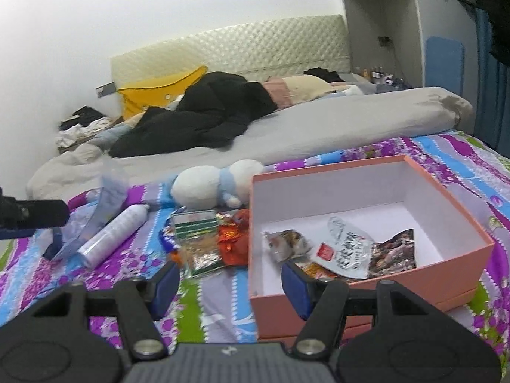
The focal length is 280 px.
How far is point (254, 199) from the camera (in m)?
0.568
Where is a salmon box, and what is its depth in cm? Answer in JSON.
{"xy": [465, 264], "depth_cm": 25.1}
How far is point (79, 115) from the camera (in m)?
1.899
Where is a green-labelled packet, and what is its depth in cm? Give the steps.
Pixel: (197, 227)
Edge pixels: (178, 247), (217, 236)
Size in the image = sqrt((217 - 178)^2 + (247 - 236)^2) = 41 px
Real size ≈ 8.0 cm
Depth = focal length * real size / size in the image = 280 * 8.0 / 41 = 54.6 cm
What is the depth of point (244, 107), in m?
1.037
